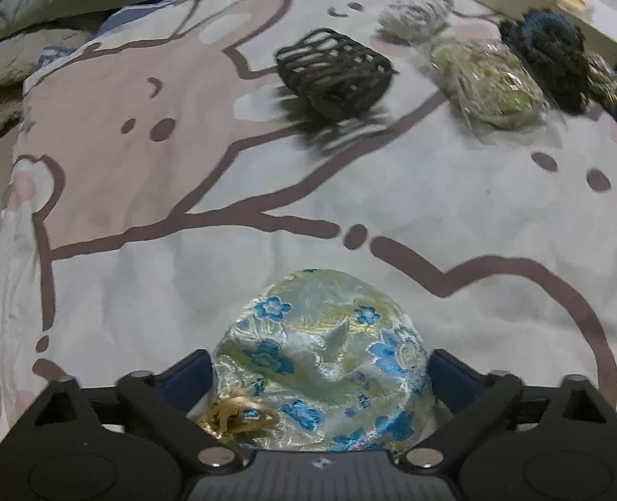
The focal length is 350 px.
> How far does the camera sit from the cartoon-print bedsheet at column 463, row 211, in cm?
around 18.2 cm
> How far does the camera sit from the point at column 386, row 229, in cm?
around 18.4 cm
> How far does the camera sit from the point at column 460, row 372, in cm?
around 10.7 cm
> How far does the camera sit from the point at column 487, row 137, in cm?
around 20.5 cm
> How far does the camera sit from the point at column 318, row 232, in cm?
around 19.0 cm
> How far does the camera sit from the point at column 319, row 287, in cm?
around 14.1 cm
